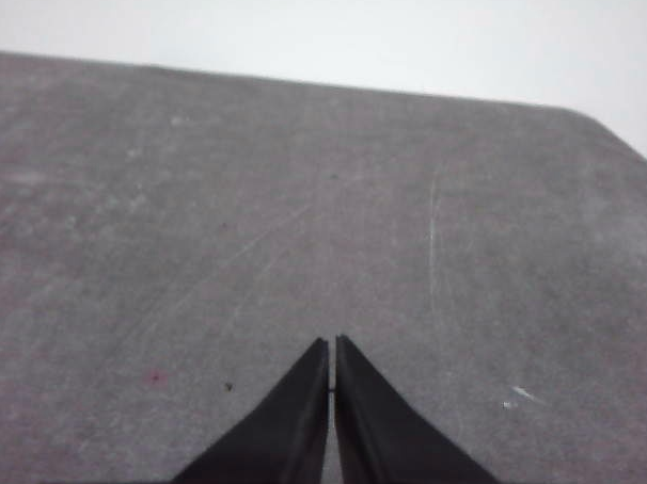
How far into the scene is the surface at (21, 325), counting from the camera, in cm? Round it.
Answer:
27 cm
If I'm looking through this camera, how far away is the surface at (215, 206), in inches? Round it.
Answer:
15 in
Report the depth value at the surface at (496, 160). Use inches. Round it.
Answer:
20 in
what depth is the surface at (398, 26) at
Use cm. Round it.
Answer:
63 cm
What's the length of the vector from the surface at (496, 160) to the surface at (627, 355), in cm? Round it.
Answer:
27 cm
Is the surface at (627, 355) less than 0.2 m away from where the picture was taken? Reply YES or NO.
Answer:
NO
